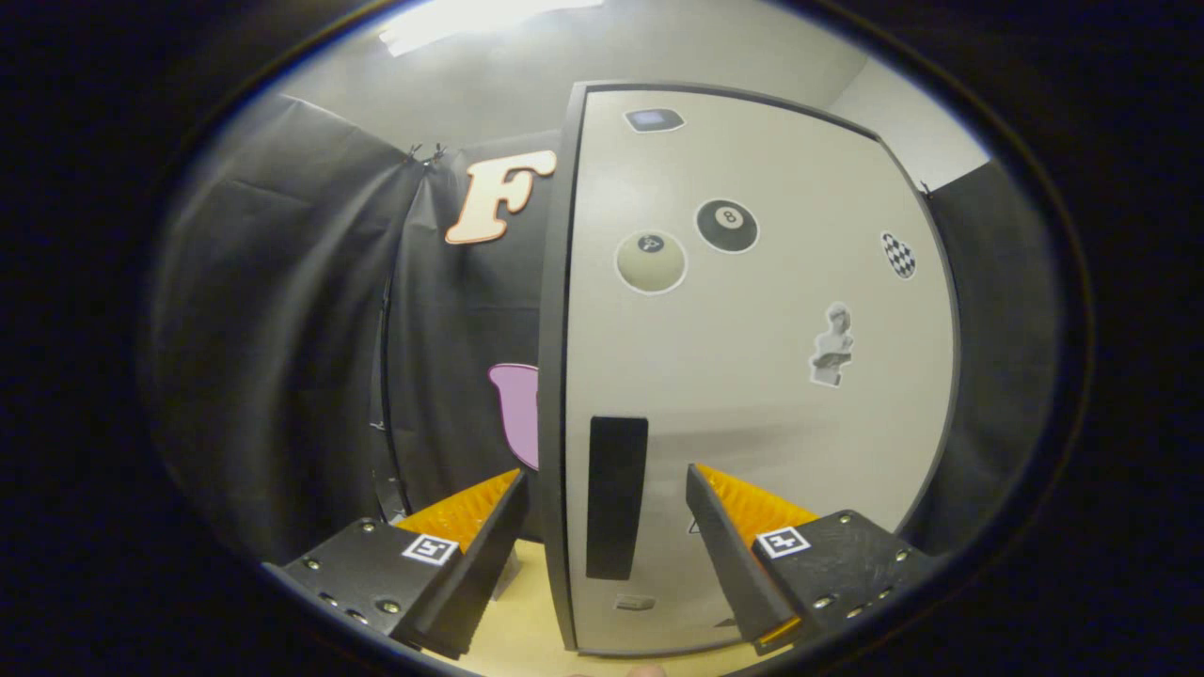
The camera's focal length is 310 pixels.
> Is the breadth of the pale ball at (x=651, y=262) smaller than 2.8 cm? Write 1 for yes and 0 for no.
0
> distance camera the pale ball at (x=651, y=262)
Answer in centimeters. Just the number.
18.6
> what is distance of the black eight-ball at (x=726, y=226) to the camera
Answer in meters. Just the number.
0.181
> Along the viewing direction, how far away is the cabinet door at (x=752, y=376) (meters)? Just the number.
0.177
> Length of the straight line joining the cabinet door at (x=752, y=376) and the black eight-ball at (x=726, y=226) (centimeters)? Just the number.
11.5
